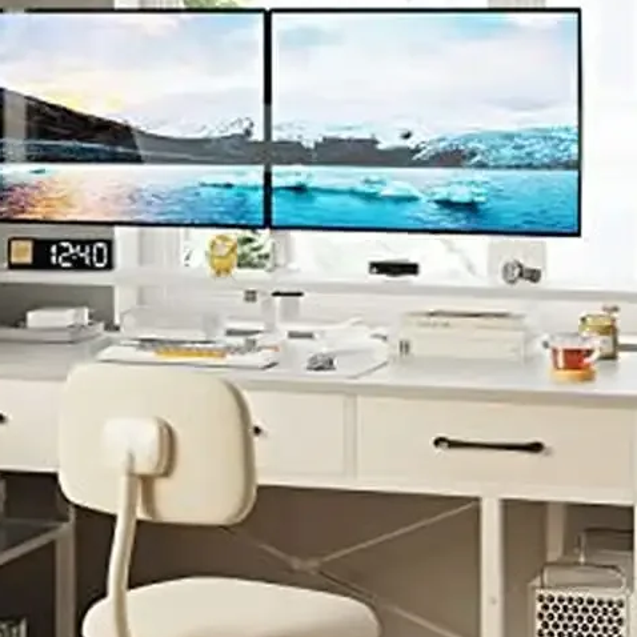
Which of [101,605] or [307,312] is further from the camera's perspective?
[307,312]

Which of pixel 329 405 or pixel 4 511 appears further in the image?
pixel 4 511

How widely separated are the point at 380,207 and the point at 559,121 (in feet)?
1.24

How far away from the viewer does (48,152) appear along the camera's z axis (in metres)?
5.27

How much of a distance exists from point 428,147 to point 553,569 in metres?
0.80

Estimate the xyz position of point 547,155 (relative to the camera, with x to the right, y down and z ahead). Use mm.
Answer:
(402, -287, 4935)

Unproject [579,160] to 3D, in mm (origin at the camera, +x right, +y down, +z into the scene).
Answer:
(454, -275, 4894)

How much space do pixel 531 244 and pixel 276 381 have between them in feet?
2.87

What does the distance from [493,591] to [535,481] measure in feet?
0.69

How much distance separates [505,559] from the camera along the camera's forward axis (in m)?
5.33

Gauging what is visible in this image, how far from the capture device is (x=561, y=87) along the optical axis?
4.91 metres

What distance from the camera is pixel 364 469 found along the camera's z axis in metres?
4.67

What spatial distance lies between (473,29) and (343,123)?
12.0 inches

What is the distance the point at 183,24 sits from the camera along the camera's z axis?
203 inches

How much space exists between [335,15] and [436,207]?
0.40m

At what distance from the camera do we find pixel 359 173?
5088 mm

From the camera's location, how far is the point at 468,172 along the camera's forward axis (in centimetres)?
499

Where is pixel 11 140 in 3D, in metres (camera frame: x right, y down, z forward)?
(-0.58, -0.34, 5.28)

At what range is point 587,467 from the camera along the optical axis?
455 cm

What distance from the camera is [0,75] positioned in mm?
5278
